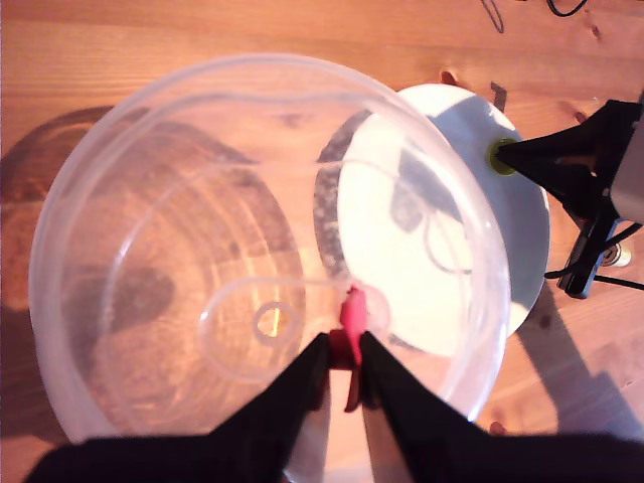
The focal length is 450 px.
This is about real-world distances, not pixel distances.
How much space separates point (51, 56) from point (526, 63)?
0.374 m

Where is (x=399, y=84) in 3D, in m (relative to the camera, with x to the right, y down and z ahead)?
(0.051, -0.127, 0.347)

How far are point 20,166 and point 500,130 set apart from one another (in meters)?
0.328

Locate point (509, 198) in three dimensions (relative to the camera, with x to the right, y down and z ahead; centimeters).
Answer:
(14.5, -4.3, 37.6)

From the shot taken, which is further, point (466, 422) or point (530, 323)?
point (530, 323)

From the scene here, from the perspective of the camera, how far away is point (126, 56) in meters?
0.259

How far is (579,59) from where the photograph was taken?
0.451 m

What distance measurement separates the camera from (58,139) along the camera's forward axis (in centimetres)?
24.0

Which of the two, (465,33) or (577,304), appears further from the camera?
(577,304)

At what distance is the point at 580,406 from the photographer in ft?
1.353

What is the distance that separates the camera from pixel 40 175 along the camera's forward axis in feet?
0.772

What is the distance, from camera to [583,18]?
18.13 inches

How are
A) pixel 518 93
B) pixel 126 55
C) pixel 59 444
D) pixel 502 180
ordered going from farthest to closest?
pixel 518 93
pixel 502 180
pixel 126 55
pixel 59 444

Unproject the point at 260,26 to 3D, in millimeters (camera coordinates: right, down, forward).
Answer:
(-48, -146, 297)

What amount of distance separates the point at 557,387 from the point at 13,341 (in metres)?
0.403

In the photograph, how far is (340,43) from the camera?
325 millimetres

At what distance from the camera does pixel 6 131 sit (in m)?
0.230

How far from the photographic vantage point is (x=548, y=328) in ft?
1.317

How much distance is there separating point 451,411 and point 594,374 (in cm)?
41.1

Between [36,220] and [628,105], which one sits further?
[628,105]

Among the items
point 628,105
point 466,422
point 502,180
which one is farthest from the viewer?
point 502,180

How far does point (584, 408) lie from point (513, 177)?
22.2 cm

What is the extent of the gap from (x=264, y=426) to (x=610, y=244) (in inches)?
11.73
